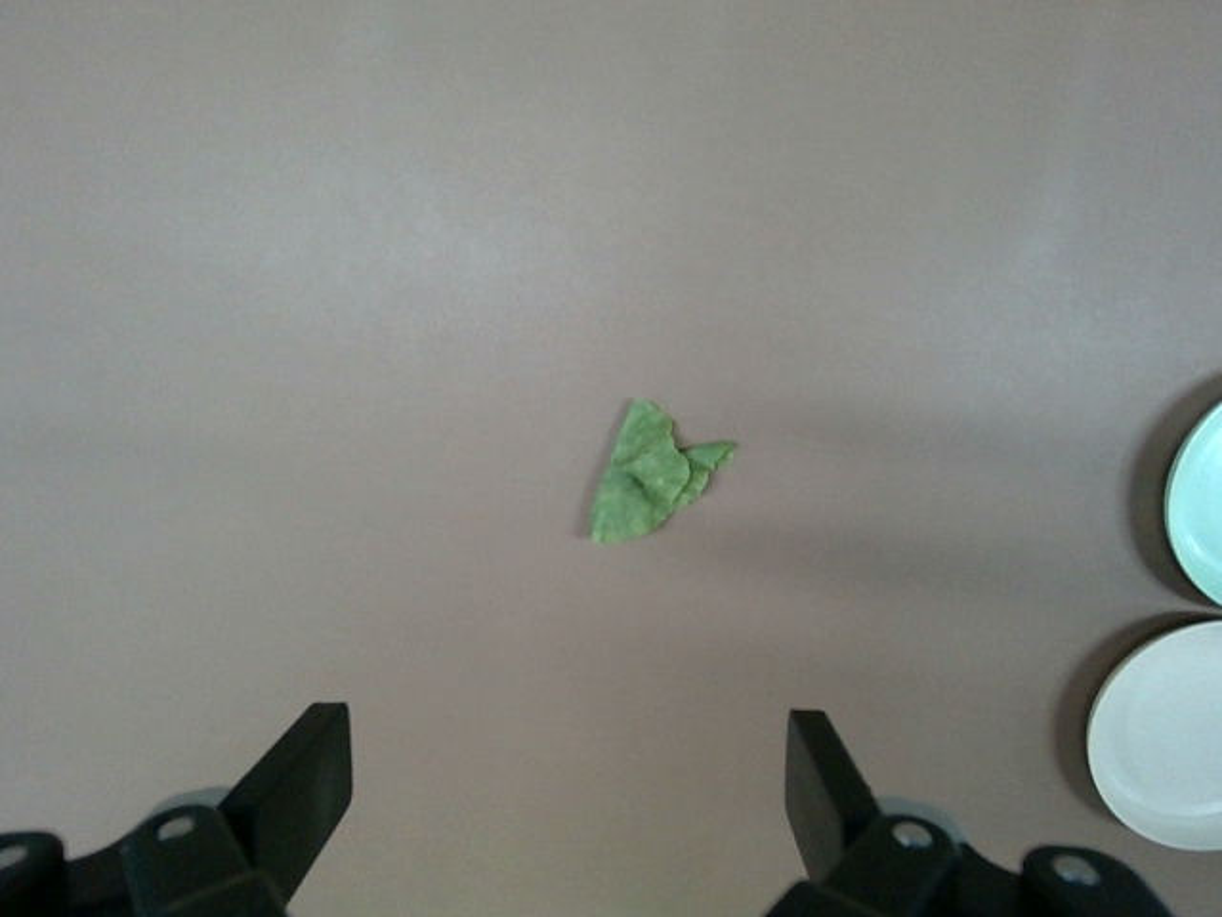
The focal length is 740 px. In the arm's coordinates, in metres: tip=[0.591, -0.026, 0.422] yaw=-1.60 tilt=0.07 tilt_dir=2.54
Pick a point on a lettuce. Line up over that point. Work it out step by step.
Lettuce: at (650, 474)
Spot straight below the gripper: (623, 470)
Gap right in the image ≈ 0.020 m
Gap up in the image ≈ -0.002 m
Image right, in the arm's axes = (cos(yaw), sin(yaw)) = (cos(-1.60), sin(-1.60)) = (-0.029, -1.000)
Image up, in the arm's axes = (-sin(yaw), cos(yaw)) = (1.000, -0.029)
Move = gap right × image right + gap up × image up = 0.020 × (-0.029, -1.000) + (-0.002) × (1.000, -0.029) = (-0.003, -0.020) m
New position = tip + move = (0.591, -0.026) + (-0.003, -0.020) = (0.588, -0.046) m
Distance to move = √((-0.003)² + (-0.020)²) = 0.02022 m
Lined up before the move (within 0.02 m)? 0.02022 ≥ 0.02, so no
